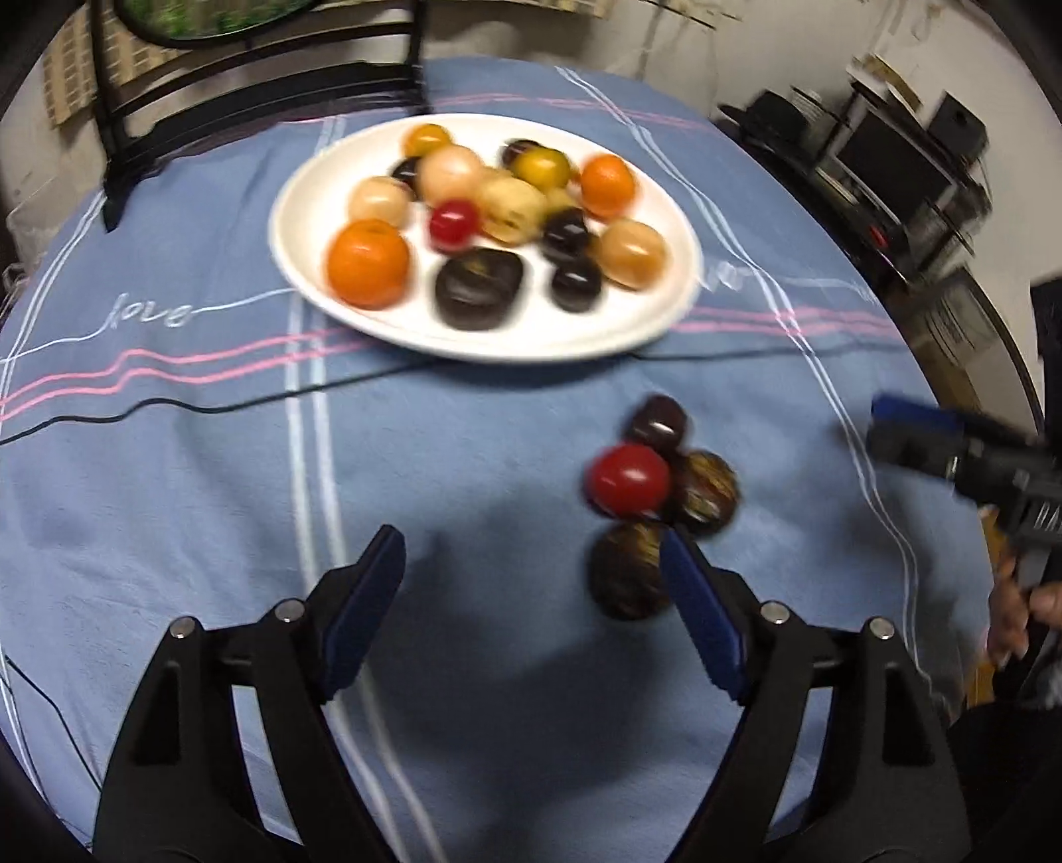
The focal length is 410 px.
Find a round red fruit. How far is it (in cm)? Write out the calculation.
Position in the image: (628, 480)
Opposite edges: (586, 480), (670, 480)
Size in the image = 670 - 586 = 84 px
Physical size ~ 3.4 cm
Depth = focal length * physical size / size in the image = 410 * 3.4 / 84 = 16.6 cm
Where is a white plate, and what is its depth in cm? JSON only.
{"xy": [307, 214], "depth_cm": 19.3}
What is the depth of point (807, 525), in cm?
17.9
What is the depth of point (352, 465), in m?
0.159
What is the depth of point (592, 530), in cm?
16.5
